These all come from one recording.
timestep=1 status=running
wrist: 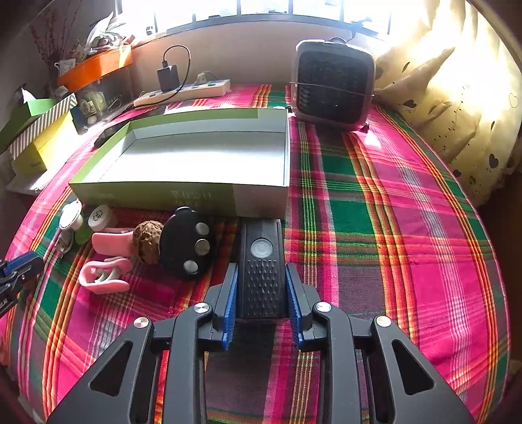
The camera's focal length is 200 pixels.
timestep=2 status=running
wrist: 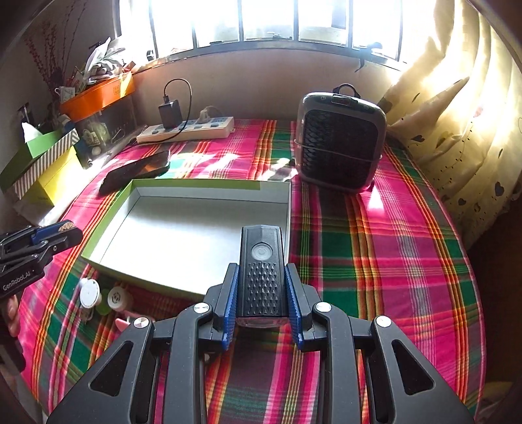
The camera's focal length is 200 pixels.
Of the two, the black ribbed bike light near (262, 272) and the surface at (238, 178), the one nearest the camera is the black ribbed bike light near (262, 272).
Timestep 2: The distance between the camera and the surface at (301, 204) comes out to 26 centimetres.
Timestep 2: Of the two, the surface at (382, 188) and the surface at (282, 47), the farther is the surface at (282, 47).
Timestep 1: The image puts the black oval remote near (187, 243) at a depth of 12 centimetres.
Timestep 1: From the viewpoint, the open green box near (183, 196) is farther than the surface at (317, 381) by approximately 6 centimetres.
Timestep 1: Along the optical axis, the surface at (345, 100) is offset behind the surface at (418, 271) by 10 centimetres.
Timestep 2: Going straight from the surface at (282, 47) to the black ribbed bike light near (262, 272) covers 53 centimetres.
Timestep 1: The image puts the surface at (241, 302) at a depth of 10 centimetres.
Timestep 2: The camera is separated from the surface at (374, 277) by 19 centimetres.
